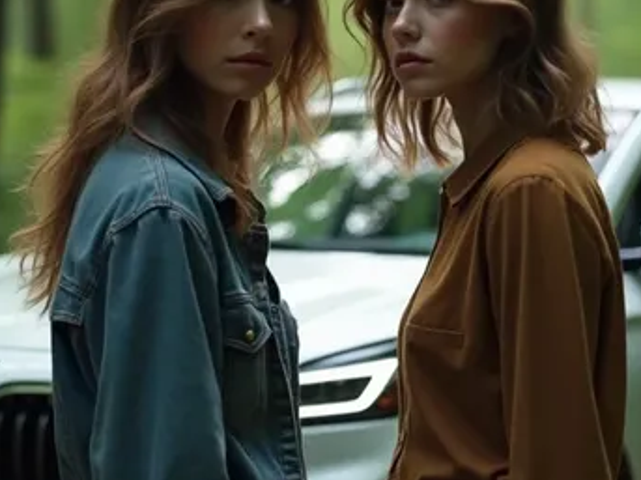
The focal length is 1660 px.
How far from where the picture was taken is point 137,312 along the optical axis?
213 centimetres

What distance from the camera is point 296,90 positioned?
2714 mm

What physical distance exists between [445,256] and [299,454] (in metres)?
0.41

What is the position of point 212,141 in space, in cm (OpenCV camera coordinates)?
(-16, -15, 248)

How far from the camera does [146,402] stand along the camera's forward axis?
2.13 m

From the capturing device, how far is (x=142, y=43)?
2405 millimetres

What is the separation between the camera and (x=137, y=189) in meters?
2.21

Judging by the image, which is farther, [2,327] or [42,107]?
[42,107]

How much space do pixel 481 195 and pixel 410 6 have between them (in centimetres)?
33

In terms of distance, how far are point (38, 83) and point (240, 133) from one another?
73.5 ft

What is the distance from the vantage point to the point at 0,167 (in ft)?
64.5

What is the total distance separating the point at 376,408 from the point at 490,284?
5.55 ft

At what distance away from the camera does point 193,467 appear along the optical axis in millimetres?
2108

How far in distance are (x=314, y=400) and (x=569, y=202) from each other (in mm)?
1794

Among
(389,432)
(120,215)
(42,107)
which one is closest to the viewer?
(120,215)

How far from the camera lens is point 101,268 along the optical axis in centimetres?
220

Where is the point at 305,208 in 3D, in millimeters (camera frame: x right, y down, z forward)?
(-50, -106, 5544)

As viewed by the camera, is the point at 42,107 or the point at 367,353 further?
the point at 42,107

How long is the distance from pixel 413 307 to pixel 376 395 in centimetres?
155

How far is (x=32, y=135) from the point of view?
946 inches

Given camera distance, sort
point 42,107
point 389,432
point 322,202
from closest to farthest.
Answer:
point 389,432, point 322,202, point 42,107

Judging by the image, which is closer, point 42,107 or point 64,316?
point 64,316

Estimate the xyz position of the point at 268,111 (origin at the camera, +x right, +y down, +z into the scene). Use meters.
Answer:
(-0.09, -0.21, 2.73)
